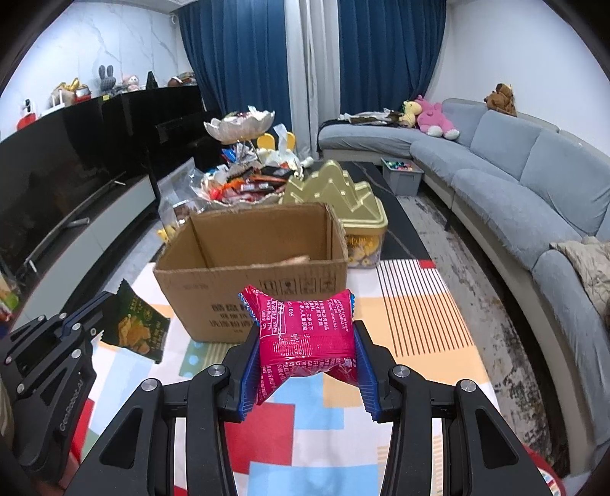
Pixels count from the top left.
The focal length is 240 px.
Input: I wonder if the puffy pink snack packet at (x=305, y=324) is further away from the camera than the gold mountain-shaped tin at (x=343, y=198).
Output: No
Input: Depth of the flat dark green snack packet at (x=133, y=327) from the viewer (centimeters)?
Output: 15.1
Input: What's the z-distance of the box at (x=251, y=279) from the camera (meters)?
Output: 0.246
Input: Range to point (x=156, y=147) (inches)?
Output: 51.4
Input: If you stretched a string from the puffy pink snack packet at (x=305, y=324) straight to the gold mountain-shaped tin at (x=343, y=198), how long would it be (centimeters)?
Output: 32.4
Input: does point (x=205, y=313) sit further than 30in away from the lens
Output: No
